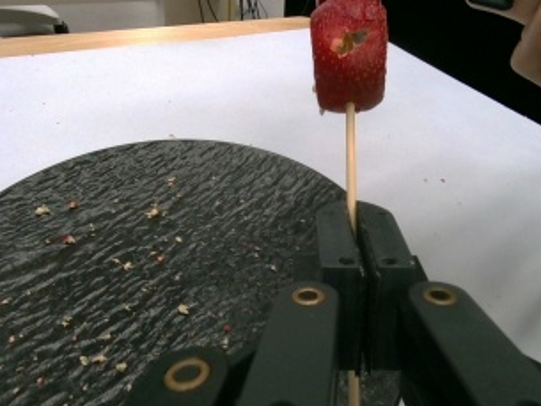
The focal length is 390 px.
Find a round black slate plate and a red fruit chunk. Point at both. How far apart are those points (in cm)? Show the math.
Round black slate plate: at (47, 302), depth: about 16.3 cm
Red fruit chunk: at (346, 22), depth: about 9.8 cm
Difference in the image plane: about 15.0 cm
Depth difference = 16.3 - 9.8 = 6.5 cm
Straight-line distance = sqrt(difference in the image plane^2 + depth difference^2) = sqrt(15.0^2 + 6.5^2) = 16.3 cm
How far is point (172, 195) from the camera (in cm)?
22.1
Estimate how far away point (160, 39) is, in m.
0.41
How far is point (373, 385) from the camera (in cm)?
15.0
